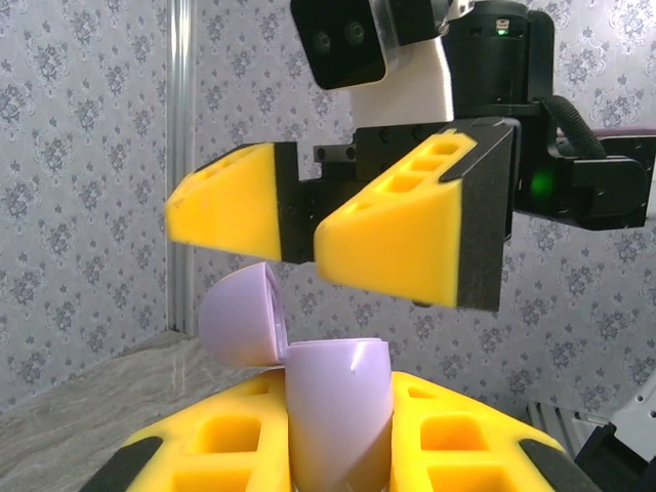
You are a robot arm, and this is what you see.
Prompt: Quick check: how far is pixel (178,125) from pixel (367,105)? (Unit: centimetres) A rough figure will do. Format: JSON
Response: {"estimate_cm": 74}

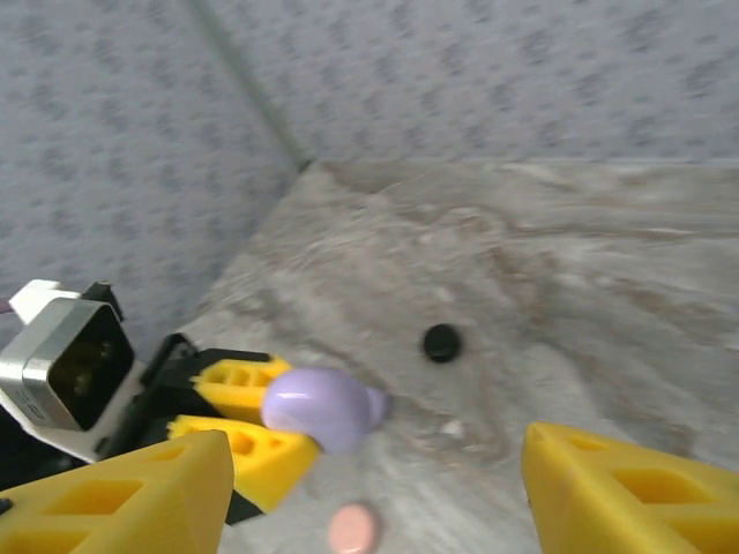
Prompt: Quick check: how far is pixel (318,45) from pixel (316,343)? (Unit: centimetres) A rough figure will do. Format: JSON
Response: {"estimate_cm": 48}

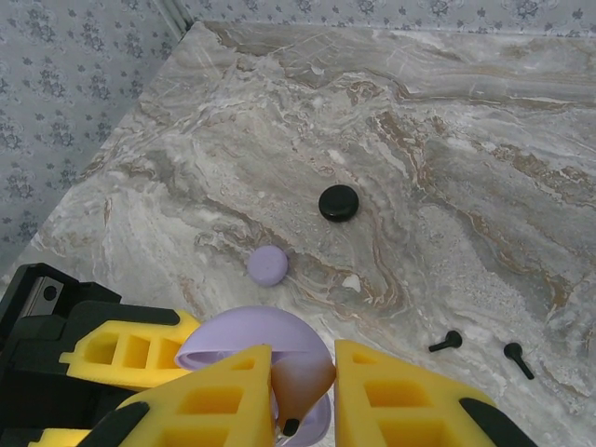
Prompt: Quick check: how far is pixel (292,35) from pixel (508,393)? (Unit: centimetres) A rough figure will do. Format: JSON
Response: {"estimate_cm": 62}

